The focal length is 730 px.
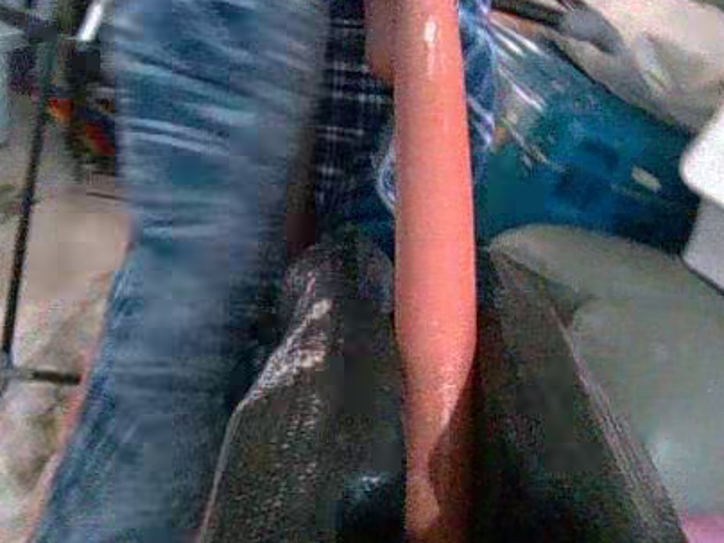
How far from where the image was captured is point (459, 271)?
0.072m

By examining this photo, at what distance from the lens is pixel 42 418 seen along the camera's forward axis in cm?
108.9

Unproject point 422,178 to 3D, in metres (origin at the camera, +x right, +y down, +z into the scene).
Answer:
(0.006, -0.010, 0.075)

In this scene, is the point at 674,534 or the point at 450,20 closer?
the point at 674,534

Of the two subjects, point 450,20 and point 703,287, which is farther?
point 703,287

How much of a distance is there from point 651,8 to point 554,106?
0.246m

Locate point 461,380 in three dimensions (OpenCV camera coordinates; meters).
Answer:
(0.009, 0.010, 0.068)

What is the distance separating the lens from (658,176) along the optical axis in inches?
39.98

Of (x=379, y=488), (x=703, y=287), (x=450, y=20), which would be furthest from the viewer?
(x=703, y=287)

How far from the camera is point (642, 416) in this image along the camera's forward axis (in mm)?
708

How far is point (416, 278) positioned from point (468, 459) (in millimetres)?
18

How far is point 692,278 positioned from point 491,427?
0.966m

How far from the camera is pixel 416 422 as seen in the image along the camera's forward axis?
0.217 feet

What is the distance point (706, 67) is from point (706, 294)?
318 mm

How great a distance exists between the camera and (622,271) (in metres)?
0.879

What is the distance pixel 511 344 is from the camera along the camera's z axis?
6.7cm

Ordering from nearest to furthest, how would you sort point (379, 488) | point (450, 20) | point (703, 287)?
point (379, 488) → point (450, 20) → point (703, 287)

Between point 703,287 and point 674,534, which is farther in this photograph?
point 703,287

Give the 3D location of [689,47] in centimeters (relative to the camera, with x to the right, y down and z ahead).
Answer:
(44.7, -30.7, 98.6)

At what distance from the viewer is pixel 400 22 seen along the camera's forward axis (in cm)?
8.6

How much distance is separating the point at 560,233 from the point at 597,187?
0.102 metres

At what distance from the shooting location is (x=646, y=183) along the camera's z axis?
1016 mm
